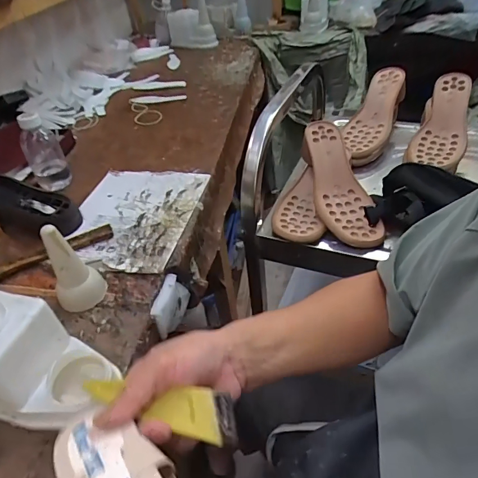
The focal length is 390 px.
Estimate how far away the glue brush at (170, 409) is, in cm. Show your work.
Edge pixels: (82, 385), (237, 432)
Physical size parallel to the image plane ≈ 12.3 cm
Apparent size = √((237 − 82)² + (432 − 385)²) = 162 px
Distance from the camera = focal length × physical size / apparent size = 390 × 12.3 / 162 = 29.6 cm
